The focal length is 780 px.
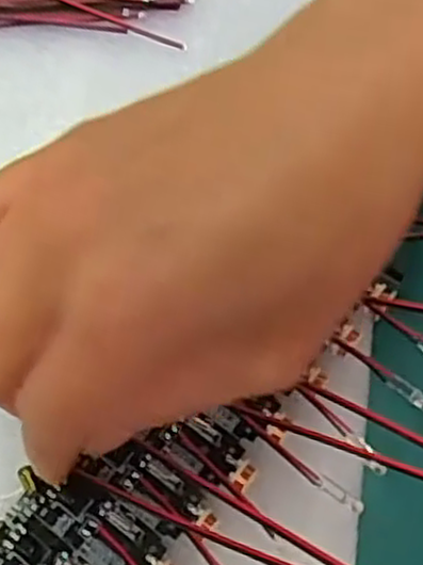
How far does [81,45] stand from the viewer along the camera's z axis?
0.258 meters

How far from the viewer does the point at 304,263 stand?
0.474ft

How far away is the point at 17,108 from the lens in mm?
245

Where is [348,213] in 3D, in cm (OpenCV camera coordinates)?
(2.5, -1.2, 14.6)

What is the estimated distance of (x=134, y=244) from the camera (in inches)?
5.36

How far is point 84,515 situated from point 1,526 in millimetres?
21

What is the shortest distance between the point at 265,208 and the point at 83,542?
0.324ft

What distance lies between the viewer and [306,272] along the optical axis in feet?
0.477

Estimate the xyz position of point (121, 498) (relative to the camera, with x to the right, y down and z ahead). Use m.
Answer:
(-0.022, 0.054, 0.193)

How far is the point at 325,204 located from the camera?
0.143 m

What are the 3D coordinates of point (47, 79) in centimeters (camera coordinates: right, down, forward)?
(-5.3, -6.5, 25.1)

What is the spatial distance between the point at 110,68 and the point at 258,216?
0.137 m

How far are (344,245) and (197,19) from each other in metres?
0.147

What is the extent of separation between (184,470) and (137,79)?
0.129m

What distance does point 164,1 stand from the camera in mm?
266

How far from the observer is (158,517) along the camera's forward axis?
0.626 feet

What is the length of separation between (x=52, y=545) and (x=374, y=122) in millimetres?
122

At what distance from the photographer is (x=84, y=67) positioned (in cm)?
25.4
